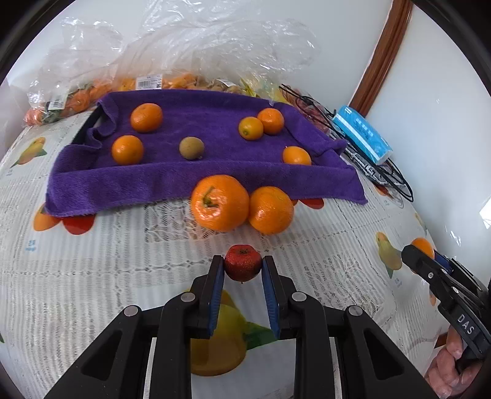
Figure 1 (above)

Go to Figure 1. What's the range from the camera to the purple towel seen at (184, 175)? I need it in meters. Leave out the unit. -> 0.138
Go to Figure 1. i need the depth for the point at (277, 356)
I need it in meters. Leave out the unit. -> 0.098
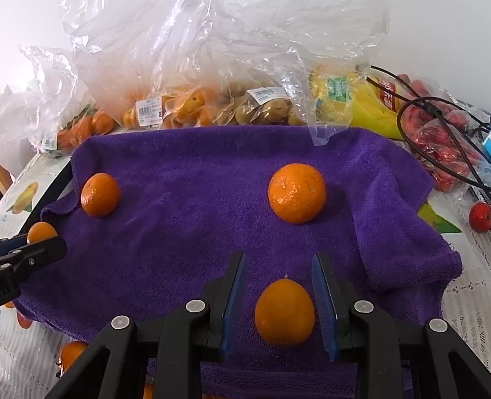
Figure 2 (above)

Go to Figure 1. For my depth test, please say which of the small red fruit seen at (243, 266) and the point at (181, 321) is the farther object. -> small red fruit seen at (243, 266)
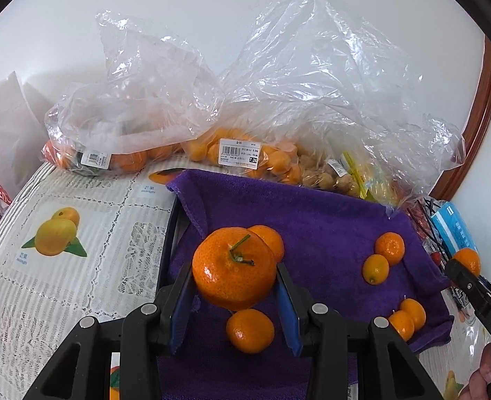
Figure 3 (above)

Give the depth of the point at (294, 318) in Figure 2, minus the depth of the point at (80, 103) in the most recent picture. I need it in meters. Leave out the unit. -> -0.045
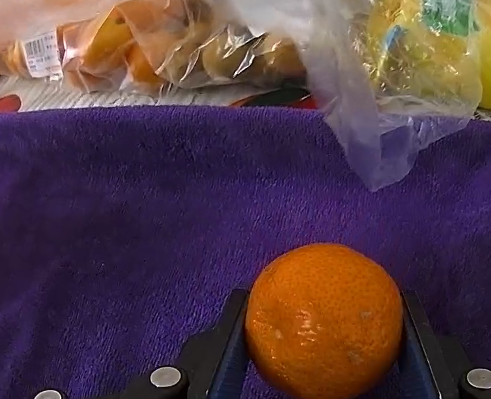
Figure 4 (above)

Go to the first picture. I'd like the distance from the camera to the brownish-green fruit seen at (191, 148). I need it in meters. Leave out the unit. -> 0.178
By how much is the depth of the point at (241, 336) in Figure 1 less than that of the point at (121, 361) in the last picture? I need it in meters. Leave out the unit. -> 0.032
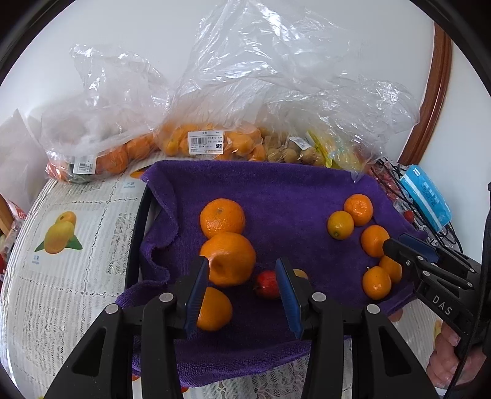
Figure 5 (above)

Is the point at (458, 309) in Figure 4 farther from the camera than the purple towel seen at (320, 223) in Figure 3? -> No
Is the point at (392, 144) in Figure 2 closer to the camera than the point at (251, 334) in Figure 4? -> No
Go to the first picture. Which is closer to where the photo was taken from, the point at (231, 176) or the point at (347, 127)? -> point at (231, 176)
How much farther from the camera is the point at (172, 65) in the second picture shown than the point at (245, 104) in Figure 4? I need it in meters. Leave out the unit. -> 0.047
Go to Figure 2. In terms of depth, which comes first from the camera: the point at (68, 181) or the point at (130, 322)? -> point at (130, 322)
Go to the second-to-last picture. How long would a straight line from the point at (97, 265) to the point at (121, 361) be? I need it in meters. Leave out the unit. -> 0.043
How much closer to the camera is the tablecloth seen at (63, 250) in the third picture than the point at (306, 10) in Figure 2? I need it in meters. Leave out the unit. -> 0.026
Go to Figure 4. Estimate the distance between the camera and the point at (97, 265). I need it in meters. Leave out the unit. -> 0.162
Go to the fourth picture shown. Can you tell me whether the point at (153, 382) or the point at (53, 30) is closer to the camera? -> point at (153, 382)
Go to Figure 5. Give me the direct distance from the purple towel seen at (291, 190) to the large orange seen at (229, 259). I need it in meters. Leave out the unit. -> 0.164
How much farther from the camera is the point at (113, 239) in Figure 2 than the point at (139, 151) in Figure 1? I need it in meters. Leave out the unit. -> 0.044
